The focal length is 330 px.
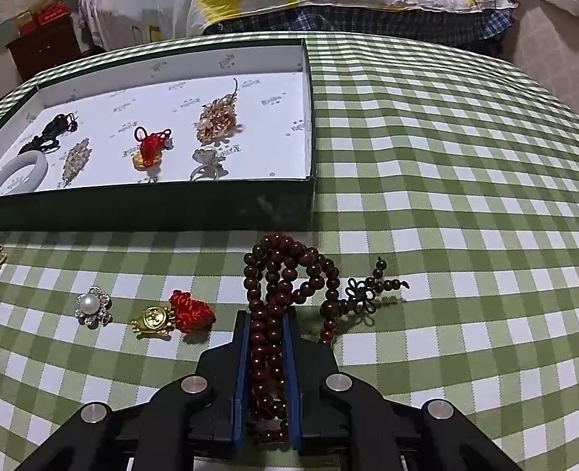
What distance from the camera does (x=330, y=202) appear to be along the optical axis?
0.186 m

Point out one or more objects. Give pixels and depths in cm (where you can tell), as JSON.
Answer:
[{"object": "green checked cloth", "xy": [477, 255], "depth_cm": 16.0}, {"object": "gold-and-red charm", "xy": [174, 314], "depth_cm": 13.6}, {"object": "dark red bead bracelet", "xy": [290, 271]}, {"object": "pearl brooch", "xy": [94, 306], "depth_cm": 13.9}, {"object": "tray", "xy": [134, 204], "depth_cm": 15.8}]

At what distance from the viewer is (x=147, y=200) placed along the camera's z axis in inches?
6.10

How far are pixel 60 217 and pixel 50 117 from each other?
0.221 m

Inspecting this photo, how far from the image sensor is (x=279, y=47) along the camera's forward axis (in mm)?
280

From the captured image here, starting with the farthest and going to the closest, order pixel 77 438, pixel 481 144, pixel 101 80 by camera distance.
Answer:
pixel 101 80
pixel 481 144
pixel 77 438

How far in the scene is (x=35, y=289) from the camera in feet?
0.493

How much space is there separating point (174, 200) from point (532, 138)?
1.015 feet

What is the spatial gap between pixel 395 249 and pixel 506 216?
0.088m

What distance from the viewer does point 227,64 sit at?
0.959 feet

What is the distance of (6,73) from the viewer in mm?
1493

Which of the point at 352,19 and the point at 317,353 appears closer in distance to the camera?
the point at 317,353

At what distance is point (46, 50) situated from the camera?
4.609ft

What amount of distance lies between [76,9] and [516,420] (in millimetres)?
2706

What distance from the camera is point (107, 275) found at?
157 millimetres

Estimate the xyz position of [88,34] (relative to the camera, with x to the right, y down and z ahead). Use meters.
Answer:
(-1.396, -1.443, 1.680)

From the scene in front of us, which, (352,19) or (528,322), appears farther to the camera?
(352,19)

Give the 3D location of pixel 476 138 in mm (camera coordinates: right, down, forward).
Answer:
(155, -79, 231)
